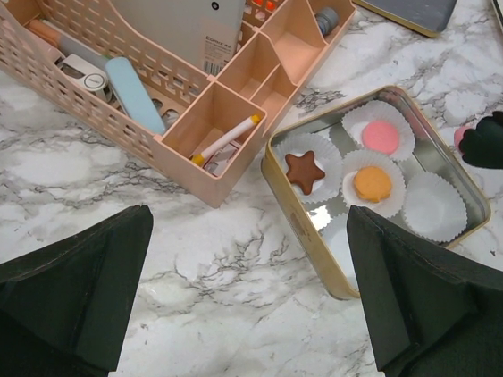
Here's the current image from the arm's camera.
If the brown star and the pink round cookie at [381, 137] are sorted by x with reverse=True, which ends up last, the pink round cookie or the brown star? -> the brown star
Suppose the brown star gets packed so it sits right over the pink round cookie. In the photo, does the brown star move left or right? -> right
